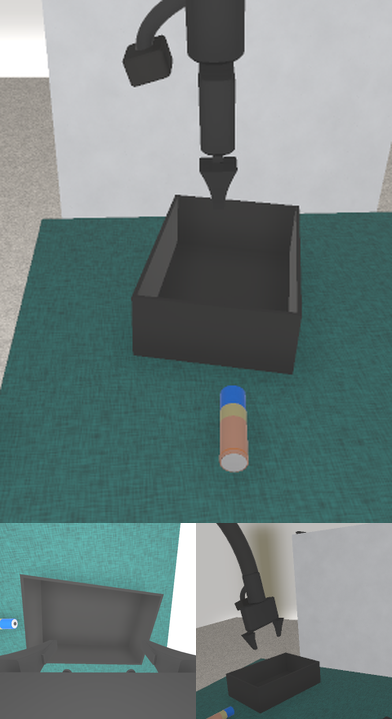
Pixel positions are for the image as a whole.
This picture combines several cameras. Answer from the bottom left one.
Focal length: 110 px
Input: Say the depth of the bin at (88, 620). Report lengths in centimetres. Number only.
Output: 24.1
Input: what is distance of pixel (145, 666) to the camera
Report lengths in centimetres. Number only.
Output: 31.2
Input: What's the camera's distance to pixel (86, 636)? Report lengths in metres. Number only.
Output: 0.253
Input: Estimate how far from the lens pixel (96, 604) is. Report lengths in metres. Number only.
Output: 0.231
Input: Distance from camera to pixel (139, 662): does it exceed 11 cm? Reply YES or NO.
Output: YES
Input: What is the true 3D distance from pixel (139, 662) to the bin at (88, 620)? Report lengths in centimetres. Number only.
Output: 14.3
